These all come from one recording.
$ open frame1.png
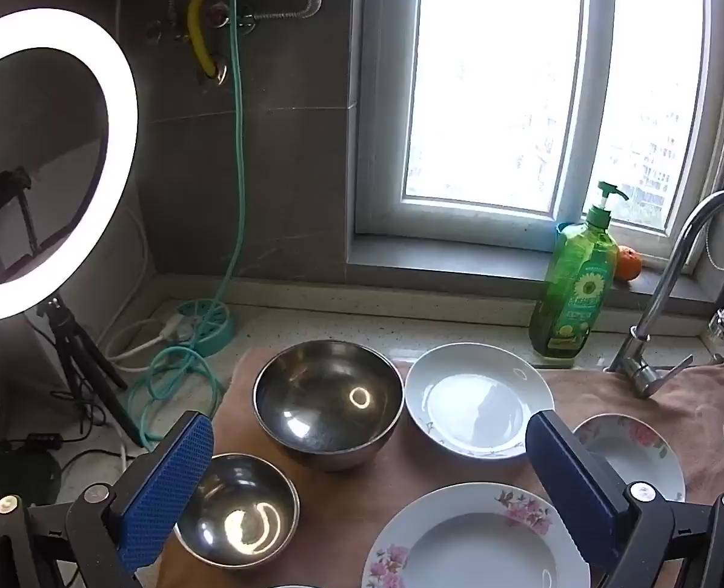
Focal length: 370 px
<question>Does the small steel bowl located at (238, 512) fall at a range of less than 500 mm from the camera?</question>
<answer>yes</answer>
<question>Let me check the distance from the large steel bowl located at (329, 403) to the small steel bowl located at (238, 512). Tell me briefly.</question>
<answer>Roughly 145 mm in a straight line.</answer>
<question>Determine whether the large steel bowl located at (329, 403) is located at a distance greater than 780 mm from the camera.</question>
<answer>no</answer>
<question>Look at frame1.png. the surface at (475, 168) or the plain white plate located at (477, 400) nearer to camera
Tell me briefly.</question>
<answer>That would be the plain white plate located at (477, 400).</answer>
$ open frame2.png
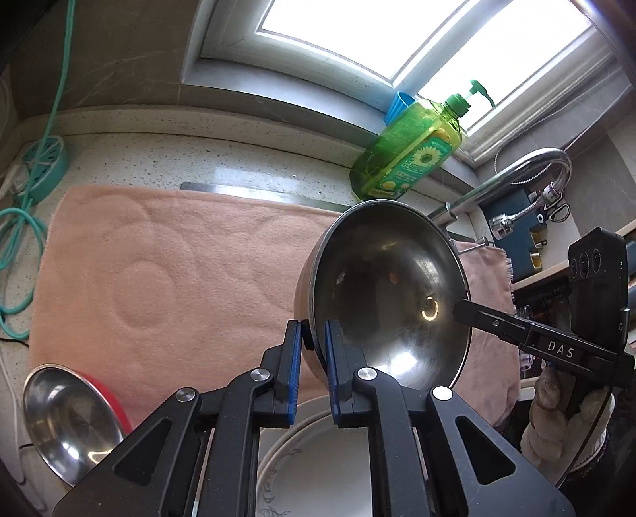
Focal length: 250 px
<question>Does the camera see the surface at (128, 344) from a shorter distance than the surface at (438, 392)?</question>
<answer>no</answer>
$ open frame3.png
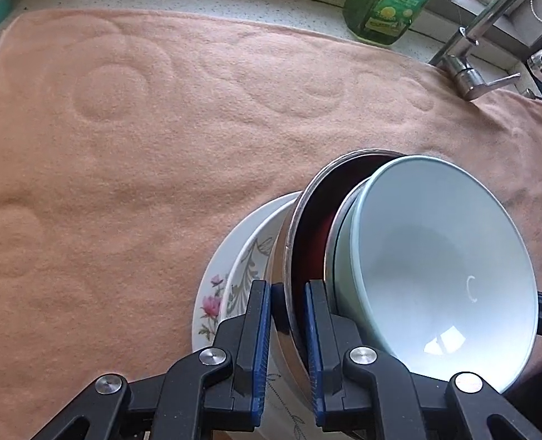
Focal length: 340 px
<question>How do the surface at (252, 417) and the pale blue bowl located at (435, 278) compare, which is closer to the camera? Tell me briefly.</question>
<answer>That would be the surface at (252, 417).</answer>
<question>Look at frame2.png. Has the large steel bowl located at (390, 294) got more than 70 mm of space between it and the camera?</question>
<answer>yes</answer>
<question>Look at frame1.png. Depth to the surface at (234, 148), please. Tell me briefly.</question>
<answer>Maybe 491 mm.</answer>
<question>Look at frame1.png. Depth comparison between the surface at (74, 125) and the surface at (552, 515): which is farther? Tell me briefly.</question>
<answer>the surface at (74, 125)</answer>
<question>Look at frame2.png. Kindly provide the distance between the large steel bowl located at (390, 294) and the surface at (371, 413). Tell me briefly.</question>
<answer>They're about 128 mm apart.</answer>
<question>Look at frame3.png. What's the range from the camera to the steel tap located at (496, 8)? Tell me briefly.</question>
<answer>The steel tap located at (496, 8) sits about 306 mm away.</answer>
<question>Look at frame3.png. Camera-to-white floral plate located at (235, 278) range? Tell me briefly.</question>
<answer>Depth: 178 mm.</answer>
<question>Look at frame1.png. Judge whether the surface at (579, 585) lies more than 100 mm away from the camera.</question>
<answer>yes</answer>
